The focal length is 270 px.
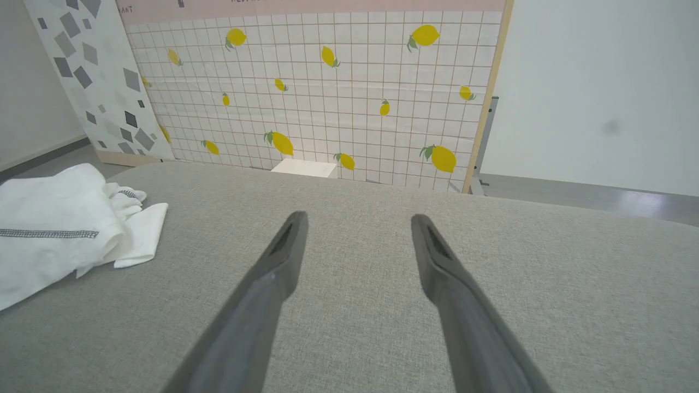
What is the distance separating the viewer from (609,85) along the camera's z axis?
821 millimetres

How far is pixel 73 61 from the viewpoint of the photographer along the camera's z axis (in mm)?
1097

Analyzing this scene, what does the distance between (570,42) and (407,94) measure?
523 mm

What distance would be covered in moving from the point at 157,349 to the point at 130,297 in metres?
0.076

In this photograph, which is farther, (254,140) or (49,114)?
(49,114)

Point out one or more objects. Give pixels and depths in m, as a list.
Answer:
- garment [60, 229]: 0.268 m

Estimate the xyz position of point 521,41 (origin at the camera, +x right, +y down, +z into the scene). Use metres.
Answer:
(0.541, -0.488, 0.829)

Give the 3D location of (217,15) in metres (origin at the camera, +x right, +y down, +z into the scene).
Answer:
(-0.431, -0.590, 0.855)

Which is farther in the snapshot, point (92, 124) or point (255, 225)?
point (92, 124)

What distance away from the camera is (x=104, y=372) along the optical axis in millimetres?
203

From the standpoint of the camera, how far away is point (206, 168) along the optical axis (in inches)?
20.94

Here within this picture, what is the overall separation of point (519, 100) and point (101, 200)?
1114mm

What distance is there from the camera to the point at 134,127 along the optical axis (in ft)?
4.006

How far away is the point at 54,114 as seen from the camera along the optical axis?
151.1cm

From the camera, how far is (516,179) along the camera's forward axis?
106.3cm

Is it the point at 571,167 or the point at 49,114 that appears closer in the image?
the point at 571,167

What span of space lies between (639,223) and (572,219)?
97 millimetres

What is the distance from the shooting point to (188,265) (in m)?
0.293
